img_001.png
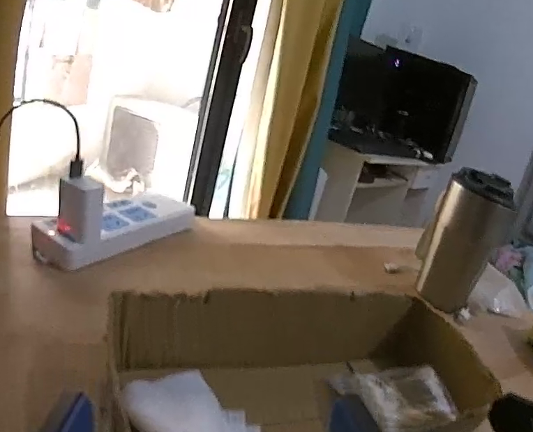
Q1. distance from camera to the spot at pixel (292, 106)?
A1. Approx. 108.0 centimeters.

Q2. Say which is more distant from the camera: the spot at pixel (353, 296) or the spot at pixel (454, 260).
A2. The spot at pixel (454, 260).

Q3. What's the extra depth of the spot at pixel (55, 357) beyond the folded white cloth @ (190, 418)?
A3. Approx. 4.7 centimeters.

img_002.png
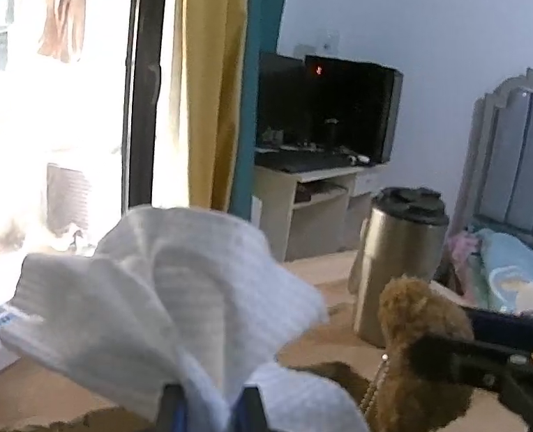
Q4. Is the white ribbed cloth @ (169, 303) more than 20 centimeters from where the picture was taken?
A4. Nope.

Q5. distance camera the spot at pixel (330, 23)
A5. Approx. 206.6 centimeters.

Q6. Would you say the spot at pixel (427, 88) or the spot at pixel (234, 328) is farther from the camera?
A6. The spot at pixel (427, 88).

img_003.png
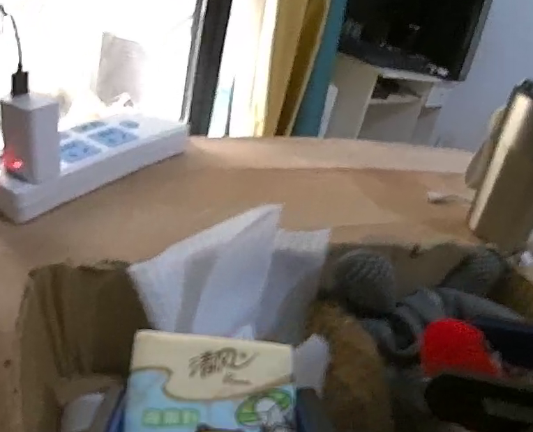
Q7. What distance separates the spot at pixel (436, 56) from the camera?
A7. Approx. 165.0 centimeters.

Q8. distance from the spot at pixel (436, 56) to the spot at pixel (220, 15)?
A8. Approx. 99.4 centimeters.

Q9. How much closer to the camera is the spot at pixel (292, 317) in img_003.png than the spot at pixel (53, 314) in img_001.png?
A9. 11.7 centimeters.

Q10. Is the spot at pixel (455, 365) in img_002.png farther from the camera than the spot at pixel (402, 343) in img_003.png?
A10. Nope.

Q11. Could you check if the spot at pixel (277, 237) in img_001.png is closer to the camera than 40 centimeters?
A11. Nope.

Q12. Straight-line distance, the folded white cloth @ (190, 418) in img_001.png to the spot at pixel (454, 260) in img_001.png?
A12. Approx. 36.9 centimeters.

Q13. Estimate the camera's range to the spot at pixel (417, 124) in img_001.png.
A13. Approx. 186.9 centimeters.

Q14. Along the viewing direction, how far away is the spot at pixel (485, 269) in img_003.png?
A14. Approx. 22.9 centimeters.

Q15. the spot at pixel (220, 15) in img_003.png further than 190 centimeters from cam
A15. Nope.

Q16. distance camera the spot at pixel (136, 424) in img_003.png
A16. Approx. 9.1 centimeters.

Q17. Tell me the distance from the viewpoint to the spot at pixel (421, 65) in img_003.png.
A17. Approx. 152.7 centimeters.

